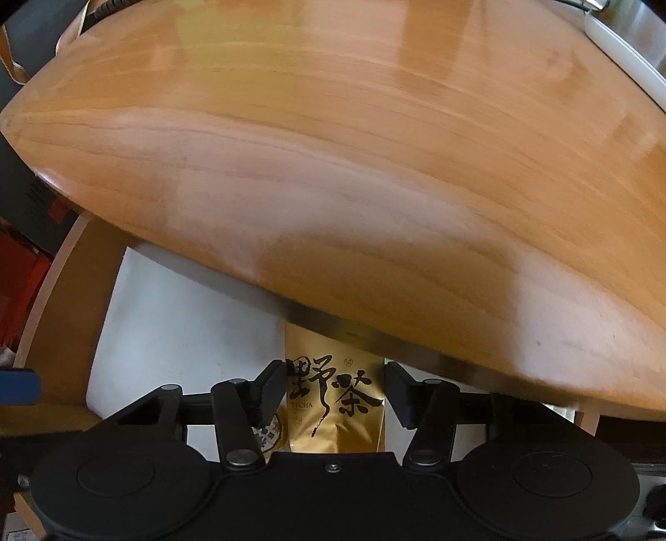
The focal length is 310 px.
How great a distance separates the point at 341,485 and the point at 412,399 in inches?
2.17

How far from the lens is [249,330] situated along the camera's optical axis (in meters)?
0.195

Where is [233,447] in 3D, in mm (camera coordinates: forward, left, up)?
(61, 23, -35)

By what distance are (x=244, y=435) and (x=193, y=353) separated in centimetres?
14.3

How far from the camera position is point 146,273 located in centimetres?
18.8

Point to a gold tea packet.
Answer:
[333, 400]

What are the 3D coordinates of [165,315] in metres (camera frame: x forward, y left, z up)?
(0.189, 0.116, -0.016)

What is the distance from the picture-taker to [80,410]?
157 millimetres

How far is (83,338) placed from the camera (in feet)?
0.522

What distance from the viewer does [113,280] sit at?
0.176 meters

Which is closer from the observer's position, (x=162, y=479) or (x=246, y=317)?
(x=162, y=479)

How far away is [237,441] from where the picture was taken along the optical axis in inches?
2.52

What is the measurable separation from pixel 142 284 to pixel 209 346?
0.066 m

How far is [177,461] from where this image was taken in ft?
0.165

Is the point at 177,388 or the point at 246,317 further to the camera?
the point at 246,317

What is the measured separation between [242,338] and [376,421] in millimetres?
110

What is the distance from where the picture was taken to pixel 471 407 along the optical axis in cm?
8.3
